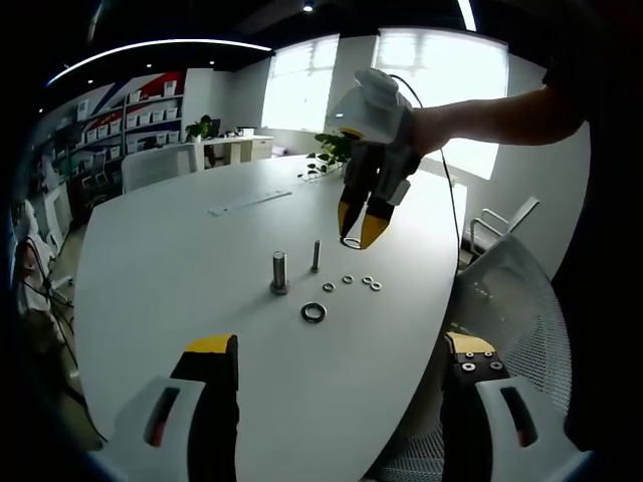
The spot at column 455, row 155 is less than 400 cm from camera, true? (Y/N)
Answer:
Y
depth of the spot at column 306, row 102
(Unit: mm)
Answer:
3095 mm
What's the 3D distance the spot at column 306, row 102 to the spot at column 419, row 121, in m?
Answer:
3.783 m
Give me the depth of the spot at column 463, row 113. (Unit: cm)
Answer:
18.4 cm
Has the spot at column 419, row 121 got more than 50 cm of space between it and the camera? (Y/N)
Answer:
N
